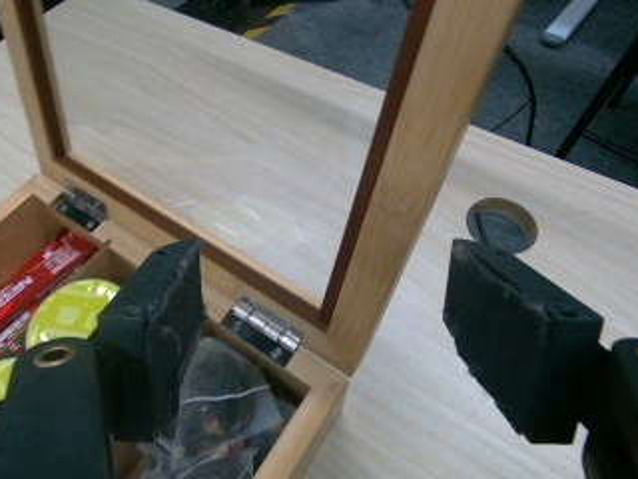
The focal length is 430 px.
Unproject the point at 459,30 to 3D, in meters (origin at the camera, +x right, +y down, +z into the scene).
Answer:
(0.034, -0.051, 0.108)

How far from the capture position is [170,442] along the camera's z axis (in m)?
0.192

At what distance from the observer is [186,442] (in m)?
0.190

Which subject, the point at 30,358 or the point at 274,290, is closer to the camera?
the point at 30,358

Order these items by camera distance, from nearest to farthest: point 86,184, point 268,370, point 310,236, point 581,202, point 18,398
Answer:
point 18,398 → point 310,236 → point 268,370 → point 86,184 → point 581,202

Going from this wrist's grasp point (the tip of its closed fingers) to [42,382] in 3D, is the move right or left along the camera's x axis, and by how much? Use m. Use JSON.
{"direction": "left", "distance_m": 0.036}

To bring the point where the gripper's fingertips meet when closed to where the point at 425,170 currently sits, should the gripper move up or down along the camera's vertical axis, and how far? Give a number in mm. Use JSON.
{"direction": "up", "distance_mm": 27}

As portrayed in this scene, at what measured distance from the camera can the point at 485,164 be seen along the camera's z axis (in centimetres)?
36.0

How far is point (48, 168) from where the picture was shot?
25.3 centimetres

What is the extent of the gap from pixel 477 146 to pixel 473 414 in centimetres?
21.4

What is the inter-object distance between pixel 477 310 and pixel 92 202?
0.749 ft

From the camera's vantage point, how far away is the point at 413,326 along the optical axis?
0.288 m

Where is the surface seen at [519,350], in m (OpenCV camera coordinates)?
(0.033, 0.018, 0.074)

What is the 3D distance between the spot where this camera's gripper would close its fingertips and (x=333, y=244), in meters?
0.073

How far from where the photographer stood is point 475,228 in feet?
1.078

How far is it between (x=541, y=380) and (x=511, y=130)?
1318 millimetres

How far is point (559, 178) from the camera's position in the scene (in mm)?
352

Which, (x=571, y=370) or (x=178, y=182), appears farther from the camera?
(x=178, y=182)

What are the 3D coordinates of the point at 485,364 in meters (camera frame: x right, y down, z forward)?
(0.031, 0.024, 0.084)

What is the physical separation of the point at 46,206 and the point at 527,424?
27.7 centimetres

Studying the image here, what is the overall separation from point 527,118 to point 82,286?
132.0 cm

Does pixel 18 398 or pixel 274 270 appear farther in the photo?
pixel 274 270

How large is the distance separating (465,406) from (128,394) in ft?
0.786

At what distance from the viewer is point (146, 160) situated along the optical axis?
222mm

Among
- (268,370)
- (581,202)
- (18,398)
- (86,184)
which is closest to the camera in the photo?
(18,398)

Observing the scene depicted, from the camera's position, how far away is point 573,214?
1.095ft

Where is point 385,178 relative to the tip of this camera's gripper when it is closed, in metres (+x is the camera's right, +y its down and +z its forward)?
(0.021, -0.026, 0.026)
